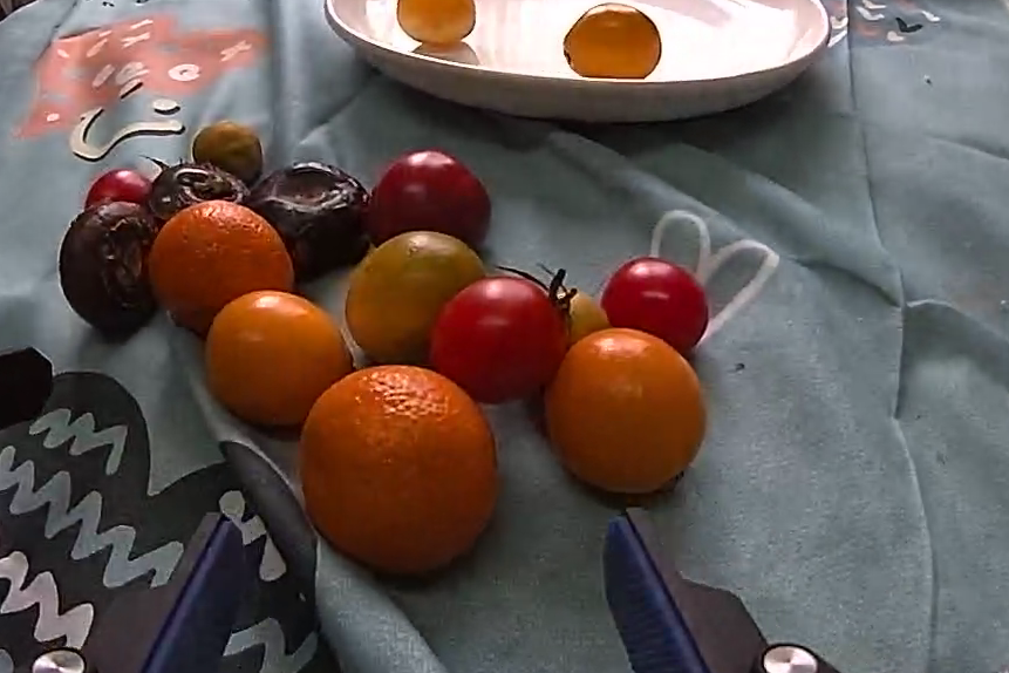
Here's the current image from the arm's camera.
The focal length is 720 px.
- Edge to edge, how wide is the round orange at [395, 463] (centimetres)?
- 4.2 cm.
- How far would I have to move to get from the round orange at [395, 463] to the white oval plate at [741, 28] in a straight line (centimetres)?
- 31.9 cm.
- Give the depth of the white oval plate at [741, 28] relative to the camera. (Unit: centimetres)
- 33.2 cm.
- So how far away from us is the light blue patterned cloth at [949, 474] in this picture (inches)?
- 6.2 in.
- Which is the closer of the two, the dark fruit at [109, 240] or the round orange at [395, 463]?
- The round orange.
